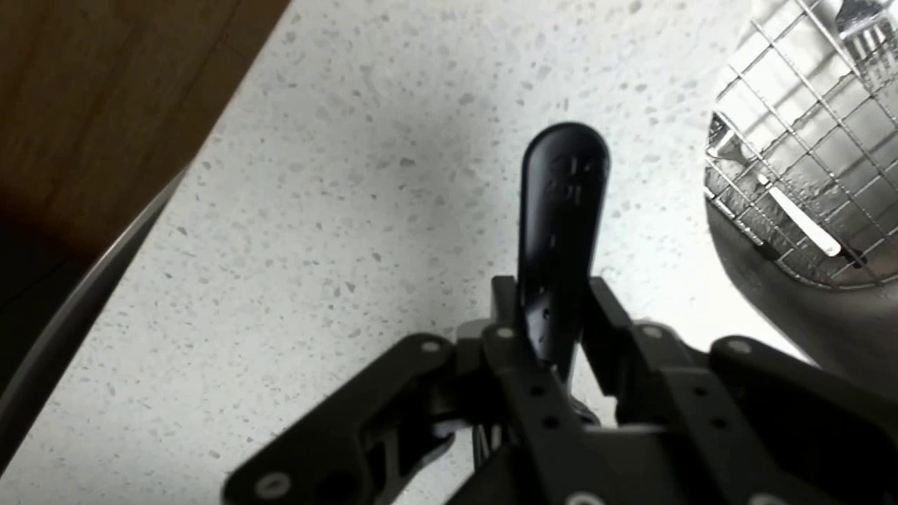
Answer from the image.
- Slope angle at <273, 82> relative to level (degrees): 0
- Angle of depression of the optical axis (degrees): 62
